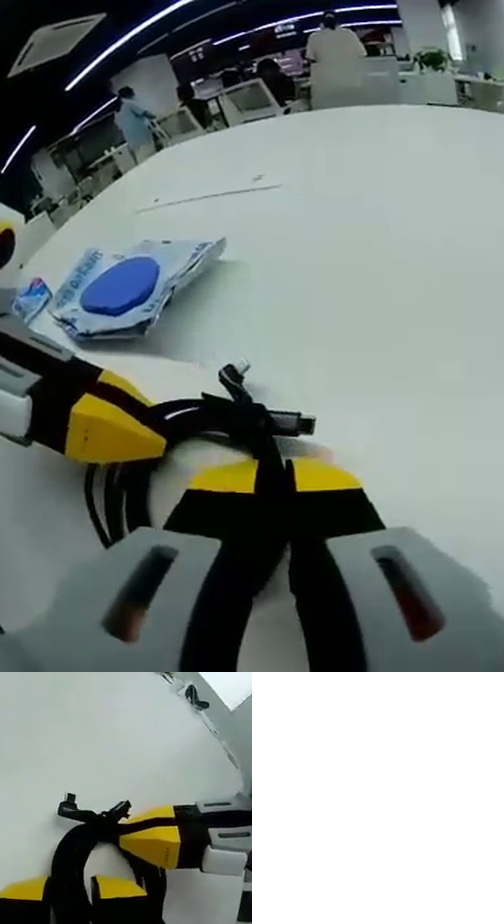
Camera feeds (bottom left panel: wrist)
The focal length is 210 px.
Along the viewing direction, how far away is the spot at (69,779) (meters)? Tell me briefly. Depth: 0.173 m.
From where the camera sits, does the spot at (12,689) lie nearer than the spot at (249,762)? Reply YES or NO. YES
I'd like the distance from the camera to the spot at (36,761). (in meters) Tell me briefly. Depth: 0.156 m.
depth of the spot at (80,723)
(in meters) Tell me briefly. Looks like 0.223 m.
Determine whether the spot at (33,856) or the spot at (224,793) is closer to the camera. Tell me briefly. The spot at (33,856) is nearer the lens.
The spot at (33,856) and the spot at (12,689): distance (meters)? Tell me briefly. Estimated: 0.166 m.
